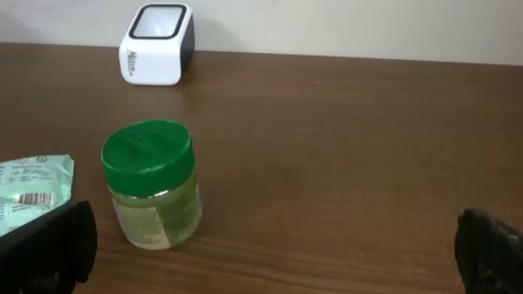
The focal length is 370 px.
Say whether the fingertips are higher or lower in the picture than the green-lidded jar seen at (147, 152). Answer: lower
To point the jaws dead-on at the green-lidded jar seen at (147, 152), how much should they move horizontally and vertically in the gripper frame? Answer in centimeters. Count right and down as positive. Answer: (-8.6, 7.8)
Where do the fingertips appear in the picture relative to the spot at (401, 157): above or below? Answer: below
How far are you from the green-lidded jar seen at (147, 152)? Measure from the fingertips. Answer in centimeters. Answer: 19.0
